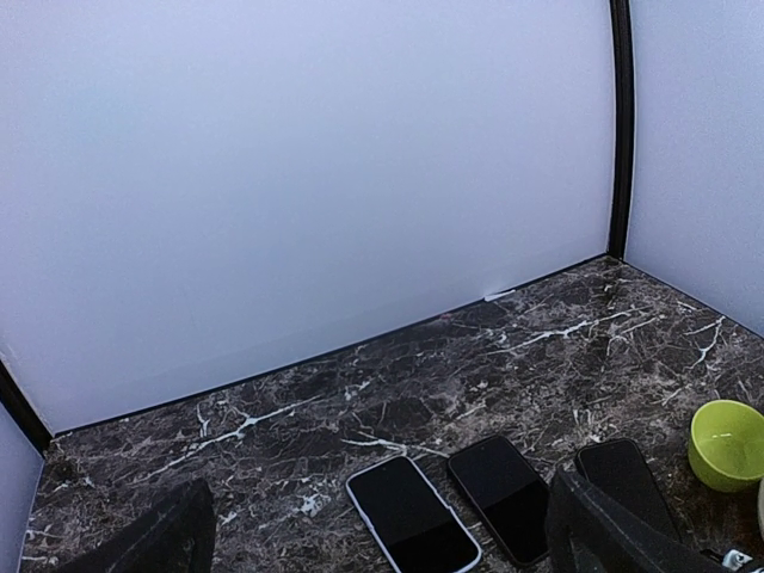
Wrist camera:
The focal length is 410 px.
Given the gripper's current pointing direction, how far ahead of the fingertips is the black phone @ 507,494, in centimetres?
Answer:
Something like 17.8 centimetres.
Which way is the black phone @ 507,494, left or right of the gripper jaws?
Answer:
Looks like right.
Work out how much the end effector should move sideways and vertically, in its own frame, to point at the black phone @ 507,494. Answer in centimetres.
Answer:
Go 12.9 centimetres right and 24.1 centimetres down.
